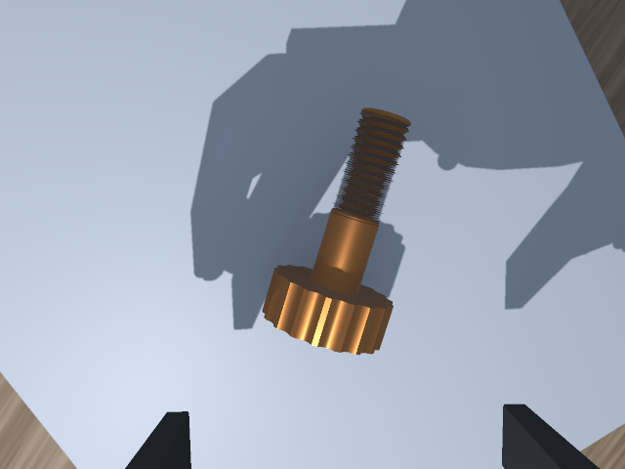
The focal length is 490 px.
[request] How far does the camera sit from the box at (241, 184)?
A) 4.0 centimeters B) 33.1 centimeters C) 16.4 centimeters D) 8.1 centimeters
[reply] C) 16.4 centimeters
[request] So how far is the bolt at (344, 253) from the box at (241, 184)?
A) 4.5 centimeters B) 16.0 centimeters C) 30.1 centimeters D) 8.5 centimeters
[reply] A) 4.5 centimeters
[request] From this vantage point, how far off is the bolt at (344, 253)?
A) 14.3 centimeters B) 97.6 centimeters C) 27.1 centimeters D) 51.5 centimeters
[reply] A) 14.3 centimeters
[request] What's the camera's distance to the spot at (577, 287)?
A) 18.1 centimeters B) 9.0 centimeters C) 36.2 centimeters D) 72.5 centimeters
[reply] A) 18.1 centimeters
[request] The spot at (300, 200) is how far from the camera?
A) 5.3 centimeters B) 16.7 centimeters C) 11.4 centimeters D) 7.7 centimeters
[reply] B) 16.7 centimeters
